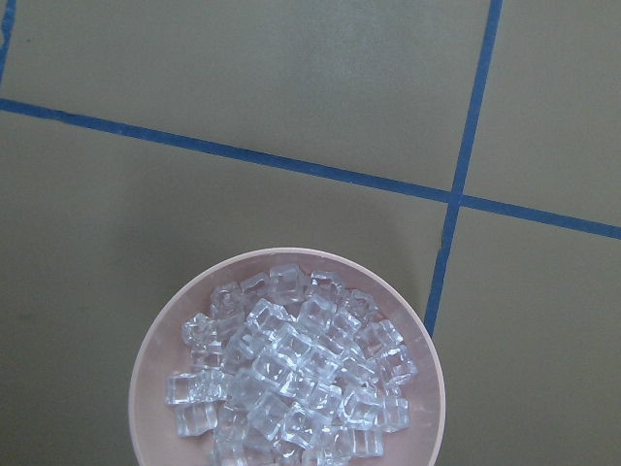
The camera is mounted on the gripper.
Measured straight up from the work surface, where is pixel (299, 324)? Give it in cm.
5.9

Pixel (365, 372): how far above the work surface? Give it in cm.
5.3

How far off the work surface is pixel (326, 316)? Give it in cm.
5.8

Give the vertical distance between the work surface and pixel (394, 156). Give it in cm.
0.0

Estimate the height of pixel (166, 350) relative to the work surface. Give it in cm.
6.7

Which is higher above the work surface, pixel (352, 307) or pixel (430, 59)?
pixel (352, 307)

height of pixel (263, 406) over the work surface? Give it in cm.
6.1

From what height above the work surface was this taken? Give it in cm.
38.4

